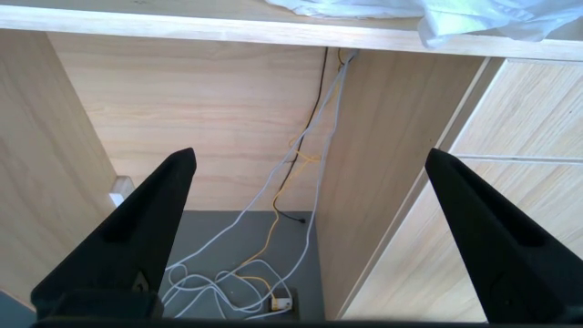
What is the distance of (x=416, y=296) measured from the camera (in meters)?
0.72

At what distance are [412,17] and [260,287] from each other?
978 mm

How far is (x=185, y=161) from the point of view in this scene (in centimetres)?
11.2

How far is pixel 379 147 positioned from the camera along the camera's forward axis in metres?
0.58

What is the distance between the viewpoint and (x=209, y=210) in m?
1.24

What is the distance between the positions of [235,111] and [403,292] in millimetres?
650

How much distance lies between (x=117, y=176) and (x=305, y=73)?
745mm

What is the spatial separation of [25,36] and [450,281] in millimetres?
1070

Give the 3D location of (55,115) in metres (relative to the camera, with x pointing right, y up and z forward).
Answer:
(-0.587, 0.153, 0.760)

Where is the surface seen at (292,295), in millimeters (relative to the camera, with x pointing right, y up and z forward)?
(13, -418, 1059)

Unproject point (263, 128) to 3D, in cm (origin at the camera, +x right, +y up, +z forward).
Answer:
(-7.9, 14.6, 94.2)

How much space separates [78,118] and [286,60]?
0.60m

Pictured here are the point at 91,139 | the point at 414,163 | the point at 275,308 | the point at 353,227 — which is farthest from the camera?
the point at 275,308

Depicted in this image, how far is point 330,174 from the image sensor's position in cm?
96.5

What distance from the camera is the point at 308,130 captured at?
3.069ft

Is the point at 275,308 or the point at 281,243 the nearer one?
the point at 275,308

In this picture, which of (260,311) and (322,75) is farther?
(260,311)

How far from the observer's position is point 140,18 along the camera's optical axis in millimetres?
240

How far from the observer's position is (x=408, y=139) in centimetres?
46.6

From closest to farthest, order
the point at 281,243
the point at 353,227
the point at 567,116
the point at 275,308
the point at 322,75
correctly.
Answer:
1. the point at 567,116
2. the point at 353,227
3. the point at 322,75
4. the point at 275,308
5. the point at 281,243

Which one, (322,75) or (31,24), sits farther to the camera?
(322,75)

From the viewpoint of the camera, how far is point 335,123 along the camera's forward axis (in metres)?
0.89

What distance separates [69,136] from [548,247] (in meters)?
0.99
